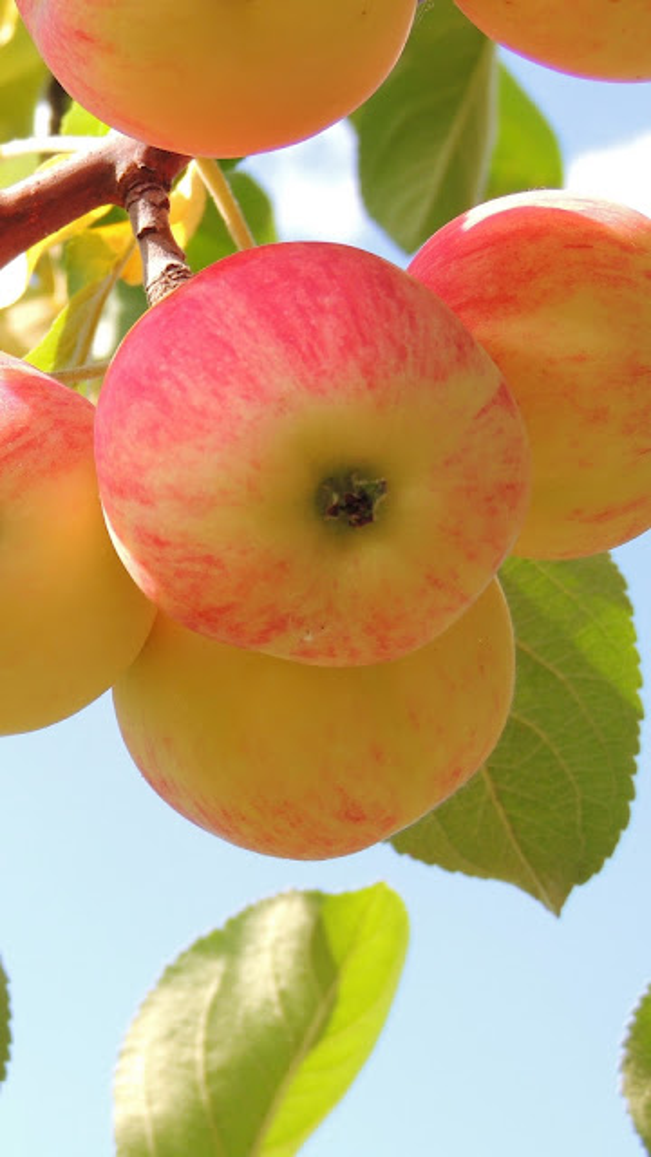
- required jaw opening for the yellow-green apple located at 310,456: 2 inches.
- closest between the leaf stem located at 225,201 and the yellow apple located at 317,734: The yellow apple.
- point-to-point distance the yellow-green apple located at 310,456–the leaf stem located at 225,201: 5 inches.
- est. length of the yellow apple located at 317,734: 2 inches.
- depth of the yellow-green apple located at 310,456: 12 inches.
